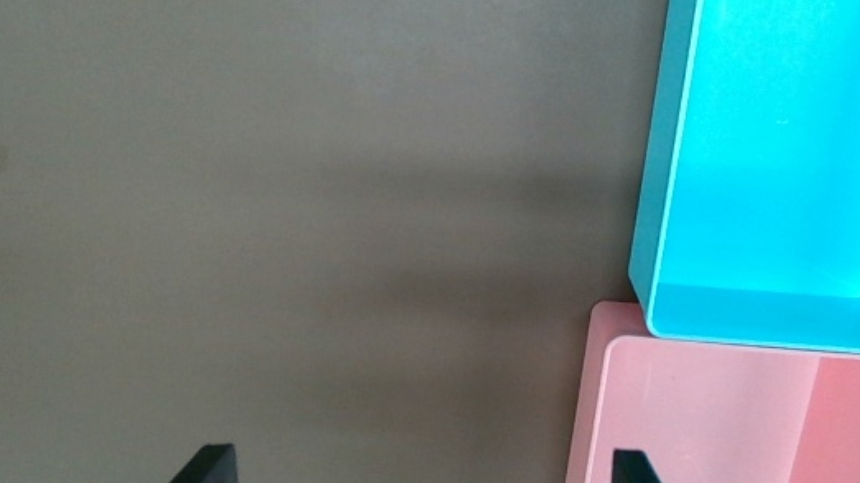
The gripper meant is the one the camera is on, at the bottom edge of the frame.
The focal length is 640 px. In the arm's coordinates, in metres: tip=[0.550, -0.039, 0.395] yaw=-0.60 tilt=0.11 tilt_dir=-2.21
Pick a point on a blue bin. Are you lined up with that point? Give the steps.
Blue bin: at (675, 132)
Going straight down, the gripper lands at: (457, 197)
Gap right in the image: about 0.156 m
Gap up in the image: about 0.061 m
Image right, in the arm's axes = (cos(yaw), sin(yaw)) = (cos(-0.60), sin(-0.60)) = (0.825, -0.565)
Image up, in the arm's axes = (-sin(yaw), cos(yaw)) = (0.565, 0.825)
Move = gap right * image right + gap up * image up = 0.156 * (0.825, -0.565) + 0.061 * (0.565, 0.825) = (0.163, -0.038) m
New position = tip + move = (0.550, -0.039) + (0.163, -0.038) = (0.713, -0.077) m
Distance to move = sqrt(0.163^2 + (-0.038)^2) = 0.167 m
Lined up (within 0.02 m)? 0.167 >= 0.02, so no
